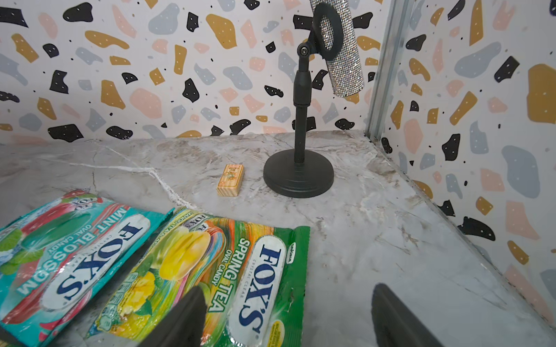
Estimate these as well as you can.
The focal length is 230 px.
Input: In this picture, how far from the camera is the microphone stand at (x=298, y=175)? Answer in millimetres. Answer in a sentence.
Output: The z-distance from the camera to the microphone stand at (x=298, y=175) is 349 mm.
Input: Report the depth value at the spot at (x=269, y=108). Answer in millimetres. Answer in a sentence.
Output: Relative to the camera, the spot at (x=269, y=108) sits at a depth of 513 mm.
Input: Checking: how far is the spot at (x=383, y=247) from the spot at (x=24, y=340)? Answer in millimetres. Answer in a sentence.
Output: The real-world distance between the spot at (x=383, y=247) and the spot at (x=24, y=340) is approximately 317 mm.
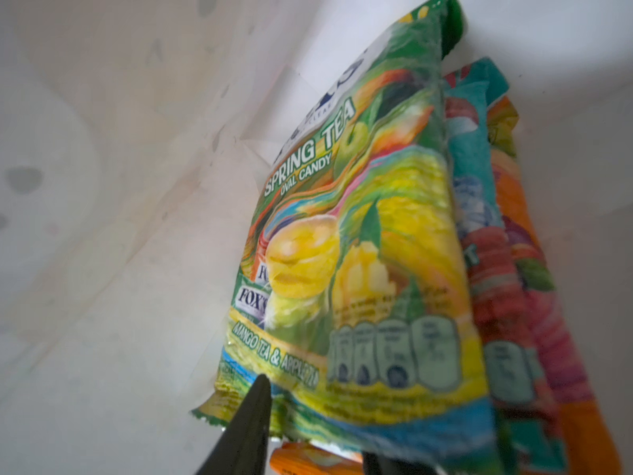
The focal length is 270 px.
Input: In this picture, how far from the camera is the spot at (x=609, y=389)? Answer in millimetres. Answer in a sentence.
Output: The z-distance from the camera to the spot at (x=609, y=389) is 101 mm.
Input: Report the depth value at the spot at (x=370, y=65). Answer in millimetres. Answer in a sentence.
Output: Relative to the camera, the spot at (x=370, y=65) sits at a depth of 104 mm.
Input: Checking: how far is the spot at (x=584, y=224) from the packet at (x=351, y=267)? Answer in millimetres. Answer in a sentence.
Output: The real-world distance between the spot at (x=584, y=224) and the packet at (x=351, y=267) is approximately 109 mm.
